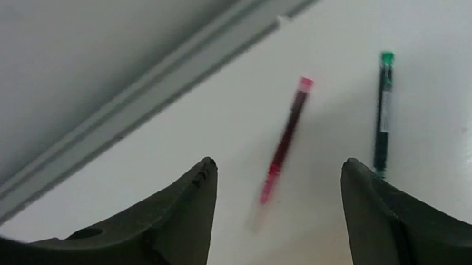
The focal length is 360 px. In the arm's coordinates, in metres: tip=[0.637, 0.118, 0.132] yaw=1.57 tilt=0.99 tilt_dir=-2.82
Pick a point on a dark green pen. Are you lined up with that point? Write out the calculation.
Dark green pen: pixel (387, 57)
Spot straight below the gripper: (360, 152)
Gap right in the image: about 0.023 m
Gap up in the image: about 0.070 m
Image right, in the arm's axes = (cos(yaw), sin(yaw)) = (cos(1.57), sin(1.57)) = (0.001, 1.000)
Image up, in the arm's axes = (-sin(yaw), cos(yaw)) = (-1.000, 0.001)
Move = gap right * image right + gap up * image up = 0.023 * (0.001, 1.000) + 0.070 * (-1.000, 0.001) = (-0.070, 0.023) m
New position = tip + move = (0.637, 0.118) + (-0.070, 0.023) = (0.567, 0.141) m
Distance to move = sqrt((-0.070)^2 + 0.023^2) = 0.074 m
Lined up (within 0.02 m)? 0.074 >= 0.02, so no
